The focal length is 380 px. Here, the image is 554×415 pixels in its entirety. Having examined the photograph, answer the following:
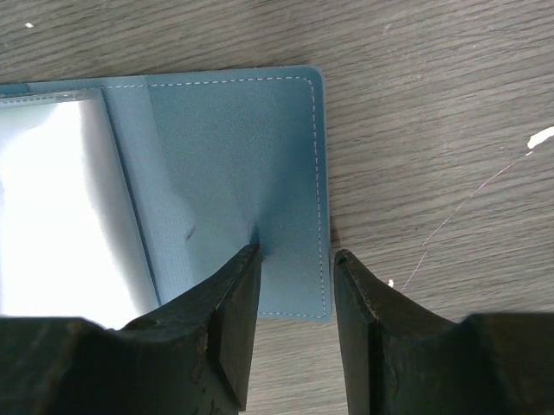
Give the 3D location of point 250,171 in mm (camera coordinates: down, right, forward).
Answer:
(-13, -10, 142)

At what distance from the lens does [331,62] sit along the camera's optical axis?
4.95 inches

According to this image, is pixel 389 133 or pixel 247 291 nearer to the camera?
pixel 247 291

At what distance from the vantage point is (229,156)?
0.140m

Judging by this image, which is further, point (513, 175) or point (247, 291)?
point (513, 175)

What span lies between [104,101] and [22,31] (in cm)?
3.2

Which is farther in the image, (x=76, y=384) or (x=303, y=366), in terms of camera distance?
(x=303, y=366)

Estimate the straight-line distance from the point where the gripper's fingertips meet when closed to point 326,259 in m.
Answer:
0.014

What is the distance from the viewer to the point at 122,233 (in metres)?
0.151

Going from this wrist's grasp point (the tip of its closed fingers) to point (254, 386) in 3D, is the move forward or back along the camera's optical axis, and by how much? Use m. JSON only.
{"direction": "forward", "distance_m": 0.040}

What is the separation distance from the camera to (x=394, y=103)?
12.9cm

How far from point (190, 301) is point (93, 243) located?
0.076m

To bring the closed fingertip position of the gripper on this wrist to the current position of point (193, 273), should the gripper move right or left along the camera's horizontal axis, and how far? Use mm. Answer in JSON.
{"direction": "left", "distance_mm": 43}

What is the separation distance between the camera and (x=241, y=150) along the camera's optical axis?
0.139 metres

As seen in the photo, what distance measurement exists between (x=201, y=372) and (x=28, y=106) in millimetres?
113

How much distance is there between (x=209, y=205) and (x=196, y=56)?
5.4 cm

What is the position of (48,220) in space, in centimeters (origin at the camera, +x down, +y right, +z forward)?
(0.5, -8.6, 14.7)

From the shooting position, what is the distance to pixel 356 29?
4.77 inches

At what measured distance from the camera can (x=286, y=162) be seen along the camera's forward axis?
0.139 m

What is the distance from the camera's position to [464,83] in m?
0.125

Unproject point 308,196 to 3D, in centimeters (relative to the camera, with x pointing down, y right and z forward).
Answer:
(-0.4, 1.2, 14.4)

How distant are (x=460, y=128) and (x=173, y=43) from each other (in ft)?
0.341

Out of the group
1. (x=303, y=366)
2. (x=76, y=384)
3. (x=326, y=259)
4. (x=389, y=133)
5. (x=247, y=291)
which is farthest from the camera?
(x=303, y=366)

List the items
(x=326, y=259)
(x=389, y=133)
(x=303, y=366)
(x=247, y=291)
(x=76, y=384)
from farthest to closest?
(x=303, y=366)
(x=326, y=259)
(x=389, y=133)
(x=247, y=291)
(x=76, y=384)

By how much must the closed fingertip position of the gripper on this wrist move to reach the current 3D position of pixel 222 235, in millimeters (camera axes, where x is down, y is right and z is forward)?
(-9, -30, 5)

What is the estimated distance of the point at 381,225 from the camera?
148 mm

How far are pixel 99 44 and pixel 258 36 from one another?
2.09 inches
